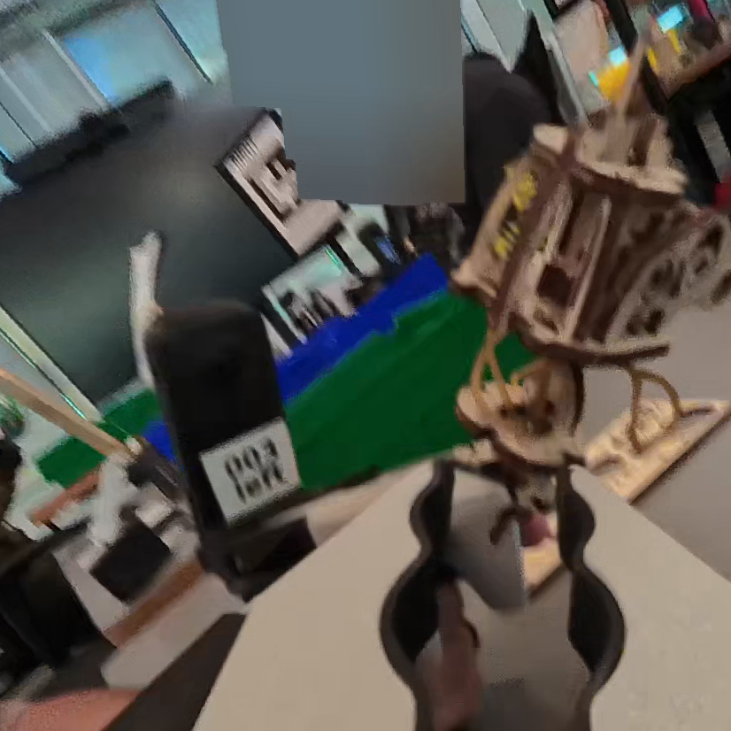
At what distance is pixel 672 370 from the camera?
19.15 inches

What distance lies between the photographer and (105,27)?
5.716 m

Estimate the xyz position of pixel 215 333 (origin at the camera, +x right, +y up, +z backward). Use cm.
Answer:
(-5.2, 0.8, -29.4)

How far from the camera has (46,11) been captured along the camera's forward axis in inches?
192.38

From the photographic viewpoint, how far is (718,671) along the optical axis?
7.2 centimetres

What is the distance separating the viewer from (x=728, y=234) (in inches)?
5.98

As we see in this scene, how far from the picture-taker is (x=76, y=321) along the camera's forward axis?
3.961 m

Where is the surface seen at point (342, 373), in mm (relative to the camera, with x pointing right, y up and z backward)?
(-18, -16, -795)

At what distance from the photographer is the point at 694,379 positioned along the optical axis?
45.1 cm

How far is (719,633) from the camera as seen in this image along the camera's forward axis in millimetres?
78

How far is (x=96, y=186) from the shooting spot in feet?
13.380

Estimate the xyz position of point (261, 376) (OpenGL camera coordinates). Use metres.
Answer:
(-0.038, -0.008, -0.305)
